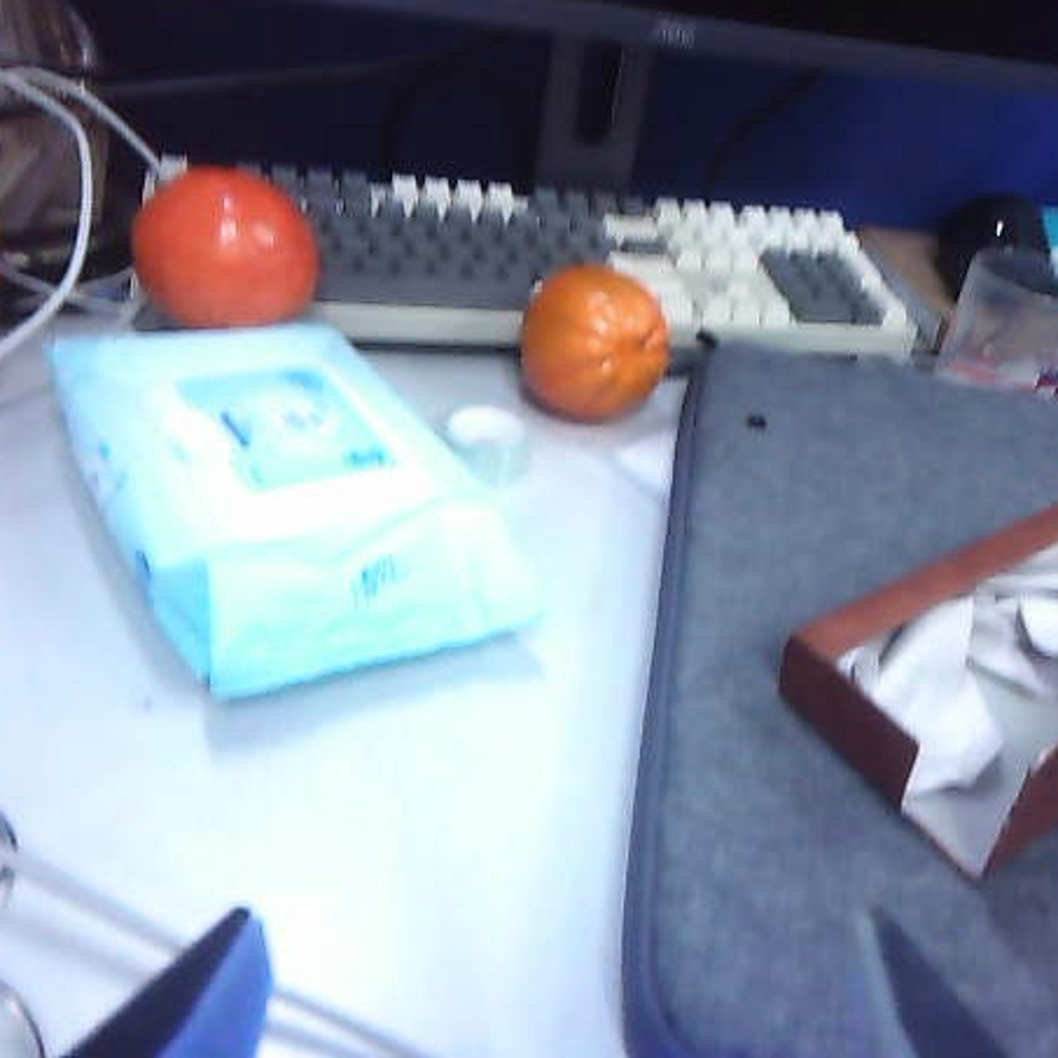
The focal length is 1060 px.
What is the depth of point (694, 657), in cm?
37.8
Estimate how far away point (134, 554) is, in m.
0.362
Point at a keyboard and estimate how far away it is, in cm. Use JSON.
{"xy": [496, 251], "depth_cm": 60.0}
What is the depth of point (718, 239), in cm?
67.4
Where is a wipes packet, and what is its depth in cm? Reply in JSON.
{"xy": [279, 500], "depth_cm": 37.7}
